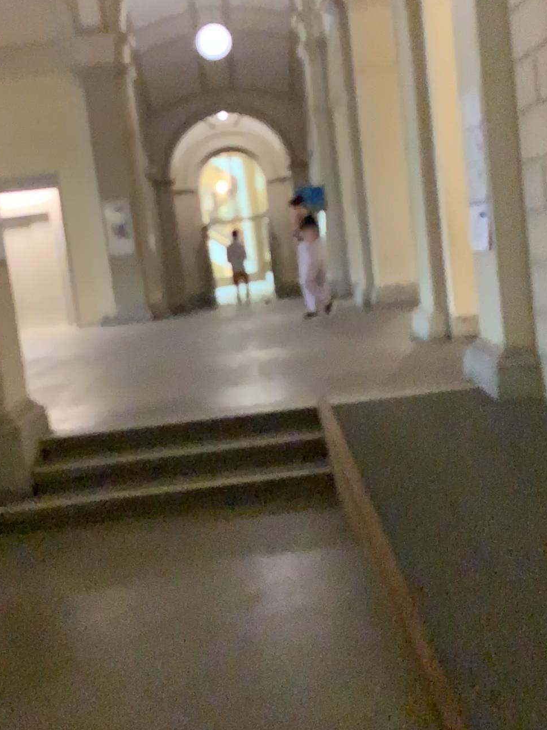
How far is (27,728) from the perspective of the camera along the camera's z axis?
9.57 ft

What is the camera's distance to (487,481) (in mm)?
4194

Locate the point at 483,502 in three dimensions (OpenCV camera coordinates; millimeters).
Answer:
(919, 602, 3954)

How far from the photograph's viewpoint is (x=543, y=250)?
15.9 ft

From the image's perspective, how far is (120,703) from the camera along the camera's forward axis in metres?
3.01

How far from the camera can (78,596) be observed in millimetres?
4005

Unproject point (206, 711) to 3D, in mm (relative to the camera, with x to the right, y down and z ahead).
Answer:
(-217, 1113, 2896)

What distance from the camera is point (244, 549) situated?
437 centimetres

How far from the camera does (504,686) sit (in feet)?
8.70

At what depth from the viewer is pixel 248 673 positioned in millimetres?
3124

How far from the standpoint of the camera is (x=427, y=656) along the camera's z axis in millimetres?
2820

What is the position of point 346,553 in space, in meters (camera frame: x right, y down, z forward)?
(0.34, 0.87, 4.16)
